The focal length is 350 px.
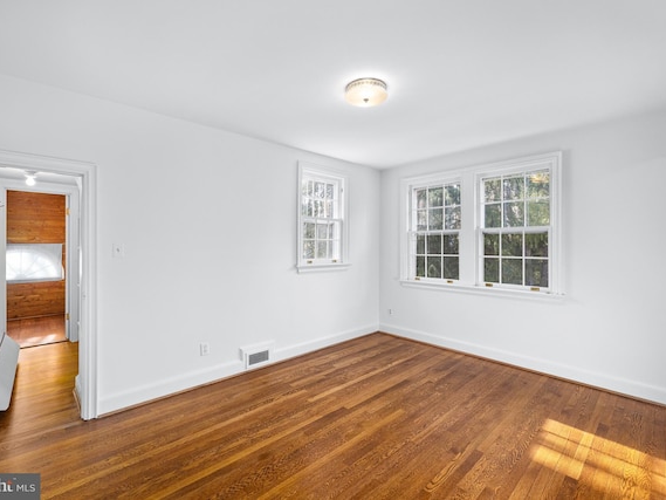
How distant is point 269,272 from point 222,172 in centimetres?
122

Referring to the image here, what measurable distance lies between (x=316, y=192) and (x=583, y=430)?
3.64 m

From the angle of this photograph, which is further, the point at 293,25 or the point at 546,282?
the point at 546,282

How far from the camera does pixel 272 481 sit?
207 centimetres

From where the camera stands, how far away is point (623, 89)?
270 centimetres

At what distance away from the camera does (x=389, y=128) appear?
3554mm

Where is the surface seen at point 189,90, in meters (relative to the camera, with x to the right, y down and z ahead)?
(-1.12, -1.24, 2.73)

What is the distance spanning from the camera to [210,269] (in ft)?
11.7

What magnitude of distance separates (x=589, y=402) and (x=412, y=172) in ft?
10.8

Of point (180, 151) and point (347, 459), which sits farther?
point (180, 151)

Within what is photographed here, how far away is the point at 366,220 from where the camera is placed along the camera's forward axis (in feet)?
17.4

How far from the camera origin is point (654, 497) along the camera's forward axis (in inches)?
77.7

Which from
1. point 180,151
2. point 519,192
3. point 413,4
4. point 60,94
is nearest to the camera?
point 413,4

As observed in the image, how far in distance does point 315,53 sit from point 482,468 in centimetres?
281

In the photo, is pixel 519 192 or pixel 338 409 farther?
pixel 519 192

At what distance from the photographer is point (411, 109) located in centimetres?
308

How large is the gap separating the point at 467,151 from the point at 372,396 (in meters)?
3.10

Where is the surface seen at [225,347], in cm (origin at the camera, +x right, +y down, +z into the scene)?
(-113, 102, 370)

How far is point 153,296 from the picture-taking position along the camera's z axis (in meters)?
3.20

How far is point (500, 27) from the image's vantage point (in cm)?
194

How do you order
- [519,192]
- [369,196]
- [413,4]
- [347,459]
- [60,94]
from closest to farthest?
[413,4] → [347,459] → [60,94] → [519,192] → [369,196]

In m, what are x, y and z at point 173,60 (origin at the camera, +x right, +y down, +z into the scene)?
(-1.04, -1.24, 2.30)

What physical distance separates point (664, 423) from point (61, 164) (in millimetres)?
5092
